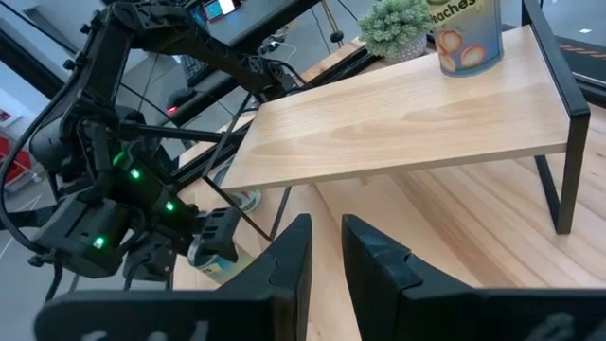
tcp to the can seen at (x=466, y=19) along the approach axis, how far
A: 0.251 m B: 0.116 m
A

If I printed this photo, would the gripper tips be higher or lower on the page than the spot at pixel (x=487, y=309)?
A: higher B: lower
A

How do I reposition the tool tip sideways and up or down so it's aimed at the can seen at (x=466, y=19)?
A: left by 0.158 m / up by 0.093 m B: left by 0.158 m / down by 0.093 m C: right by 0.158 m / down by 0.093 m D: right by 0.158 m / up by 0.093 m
D

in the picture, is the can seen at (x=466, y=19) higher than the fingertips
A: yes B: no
A

